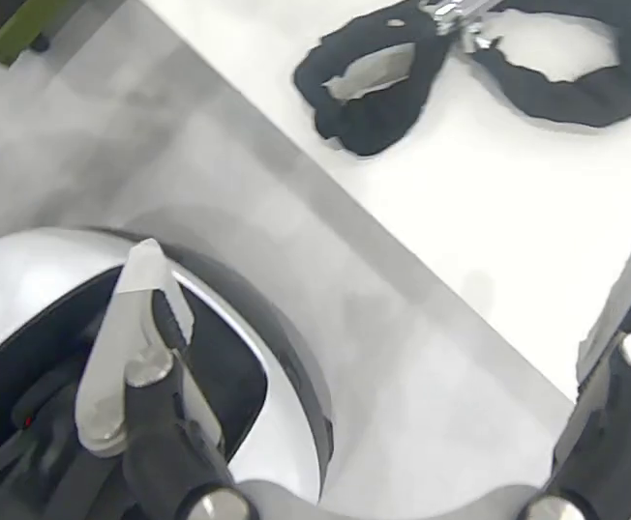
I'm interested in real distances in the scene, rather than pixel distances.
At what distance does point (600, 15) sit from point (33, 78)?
1.010 m

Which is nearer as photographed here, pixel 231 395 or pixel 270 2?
pixel 270 2

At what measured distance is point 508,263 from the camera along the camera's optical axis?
28.4 cm

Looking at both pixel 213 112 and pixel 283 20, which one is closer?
pixel 283 20

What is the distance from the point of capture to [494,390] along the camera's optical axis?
2.776 ft

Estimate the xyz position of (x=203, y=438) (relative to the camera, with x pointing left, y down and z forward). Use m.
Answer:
(0.019, 0.031, 0.087)

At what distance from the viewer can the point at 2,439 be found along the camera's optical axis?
65.6cm

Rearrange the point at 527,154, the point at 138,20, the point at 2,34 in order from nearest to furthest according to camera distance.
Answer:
the point at 527,154, the point at 2,34, the point at 138,20

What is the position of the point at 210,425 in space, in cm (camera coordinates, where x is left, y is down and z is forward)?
(1.9, 3.1, 9.3)

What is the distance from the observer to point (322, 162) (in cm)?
29.8

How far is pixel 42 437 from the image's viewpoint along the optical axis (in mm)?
642

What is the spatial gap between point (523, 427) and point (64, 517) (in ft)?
3.005

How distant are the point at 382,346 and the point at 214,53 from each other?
678mm

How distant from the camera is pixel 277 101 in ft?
0.982

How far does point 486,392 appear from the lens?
0.849 meters

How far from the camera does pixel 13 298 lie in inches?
23.67

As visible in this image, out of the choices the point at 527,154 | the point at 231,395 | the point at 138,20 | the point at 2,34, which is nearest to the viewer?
the point at 527,154

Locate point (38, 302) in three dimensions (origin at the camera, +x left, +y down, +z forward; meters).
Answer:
(0.333, 0.050, 0.604)

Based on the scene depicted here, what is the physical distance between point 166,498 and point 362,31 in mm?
249

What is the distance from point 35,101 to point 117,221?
291mm

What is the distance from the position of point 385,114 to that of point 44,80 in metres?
0.900

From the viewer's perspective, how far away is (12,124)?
3.055 ft

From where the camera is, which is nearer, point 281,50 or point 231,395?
point 281,50
